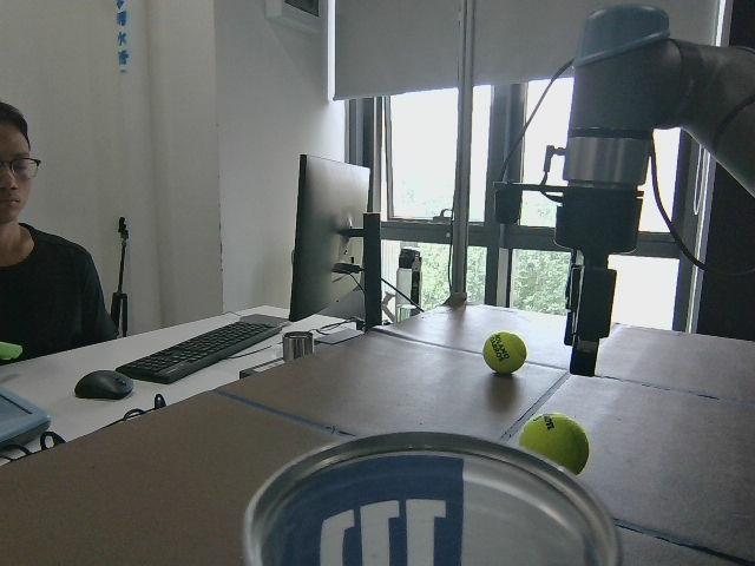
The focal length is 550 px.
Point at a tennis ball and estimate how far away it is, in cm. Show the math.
Pixel: (504, 350)
Edges: (489, 337), (519, 367)
Size in pixels = √((519 - 489)² + (367 - 337)²) = 42 px
True size ≈ 6.5 cm
Depth = focal length × true size / size in pixels = 550 × 6.5 / 42 = 85.1 cm
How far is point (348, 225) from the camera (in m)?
1.321
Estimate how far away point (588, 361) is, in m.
0.500
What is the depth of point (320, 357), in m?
0.956
